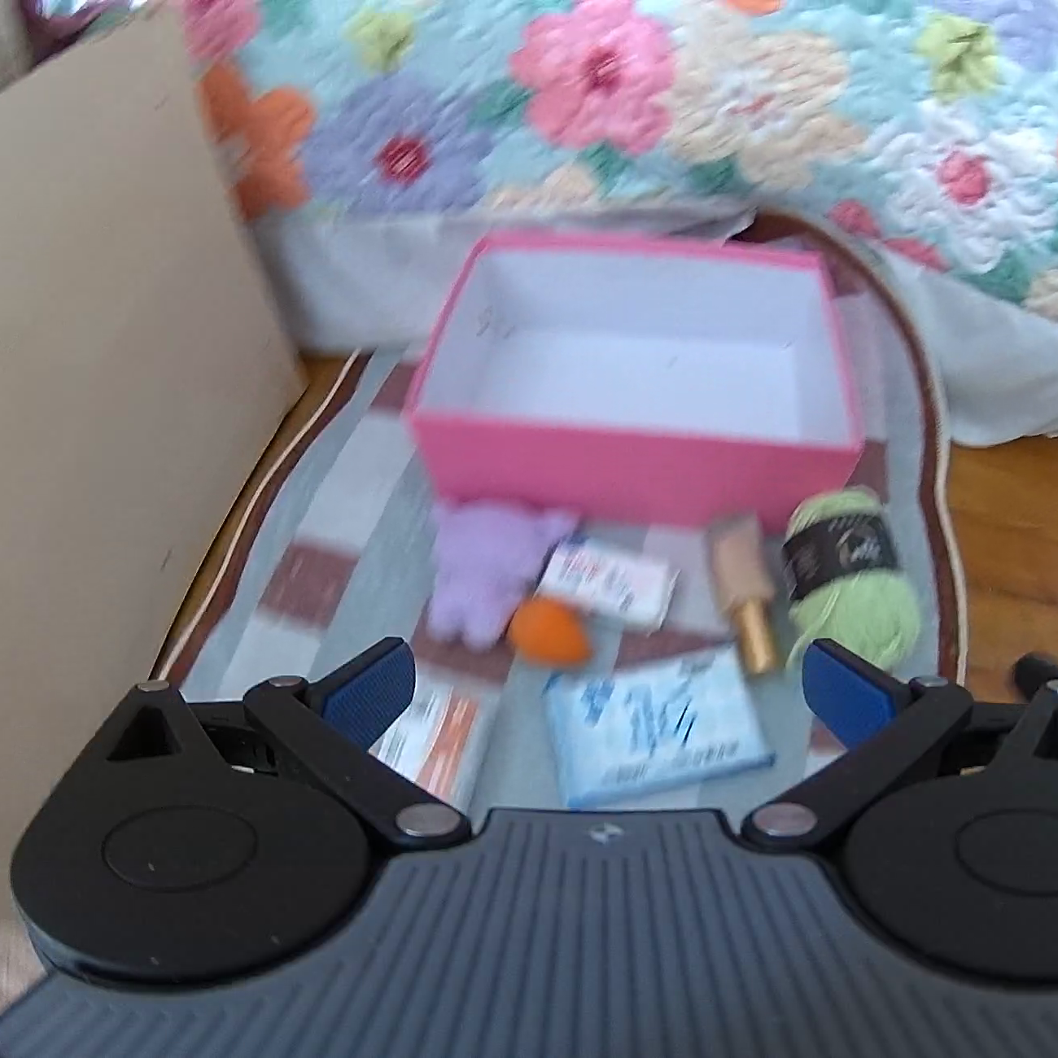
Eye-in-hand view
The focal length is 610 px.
the white packet at <609, 580> major axis length (cm): 8.6
the white packet at <609, 580> width across (cm): 4.8
depth order the orange-and-white card vs the checked rug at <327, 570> - farther: checked rug
depth at the flowered quilt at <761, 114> (cm): 36.2
est. distance the cardboard panel at <83, 406> to the open pink box at <637, 463> (cm): 36.3
width across the orange ball (cm): 5.3
